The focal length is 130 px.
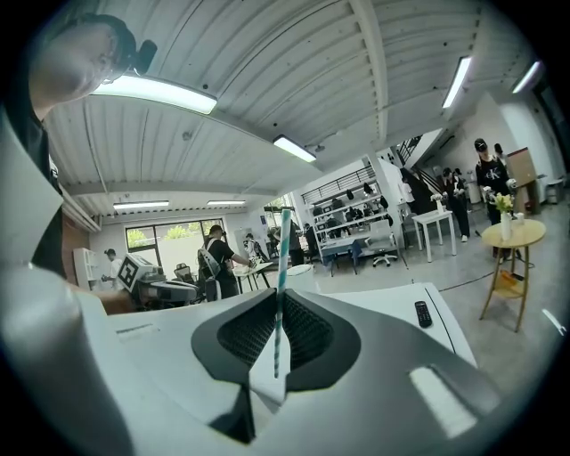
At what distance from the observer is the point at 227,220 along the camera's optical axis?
509.8 cm

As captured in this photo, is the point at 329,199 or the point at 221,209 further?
the point at 221,209

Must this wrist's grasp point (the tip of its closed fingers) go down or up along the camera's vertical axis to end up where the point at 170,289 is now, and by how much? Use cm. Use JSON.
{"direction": "down", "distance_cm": 7.2}

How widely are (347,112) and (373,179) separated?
176.5 centimetres

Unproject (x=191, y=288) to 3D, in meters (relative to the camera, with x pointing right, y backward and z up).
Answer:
(-0.194, -0.241, -0.133)

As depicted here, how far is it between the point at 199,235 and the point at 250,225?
206.6 cm

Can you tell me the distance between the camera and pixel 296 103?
1482mm

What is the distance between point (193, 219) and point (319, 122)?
194.72 inches

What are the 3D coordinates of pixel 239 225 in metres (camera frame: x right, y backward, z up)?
(-1.782, -5.350, 0.001)

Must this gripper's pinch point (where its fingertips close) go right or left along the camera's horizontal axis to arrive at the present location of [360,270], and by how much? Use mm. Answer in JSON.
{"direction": "right", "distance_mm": 1638}

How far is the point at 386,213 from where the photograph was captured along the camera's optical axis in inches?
101.85

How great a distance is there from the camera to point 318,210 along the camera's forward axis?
145.44 inches

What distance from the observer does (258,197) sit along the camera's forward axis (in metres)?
5.000

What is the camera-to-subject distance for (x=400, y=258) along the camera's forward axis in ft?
7.365

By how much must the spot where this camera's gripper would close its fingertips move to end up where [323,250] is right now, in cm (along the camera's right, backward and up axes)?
(88.1, -268.7, -48.1)

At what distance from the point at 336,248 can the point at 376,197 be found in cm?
150.8

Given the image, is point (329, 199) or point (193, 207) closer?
point (329, 199)

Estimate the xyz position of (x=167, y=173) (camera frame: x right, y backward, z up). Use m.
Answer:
(-2.192, -2.017, 1.004)

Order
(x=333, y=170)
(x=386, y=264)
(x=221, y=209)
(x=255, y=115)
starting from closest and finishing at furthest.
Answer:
(x=255, y=115), (x=386, y=264), (x=333, y=170), (x=221, y=209)

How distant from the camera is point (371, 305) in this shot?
51.0 cm

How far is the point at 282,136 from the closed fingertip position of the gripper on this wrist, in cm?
205.1

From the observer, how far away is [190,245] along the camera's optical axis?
14.296ft

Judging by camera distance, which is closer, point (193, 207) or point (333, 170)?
point (333, 170)

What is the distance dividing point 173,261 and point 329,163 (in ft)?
19.725

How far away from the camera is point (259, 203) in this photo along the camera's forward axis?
16.956 feet

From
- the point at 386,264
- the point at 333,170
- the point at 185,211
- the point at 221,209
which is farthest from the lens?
the point at 221,209

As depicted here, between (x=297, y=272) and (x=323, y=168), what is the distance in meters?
3.928
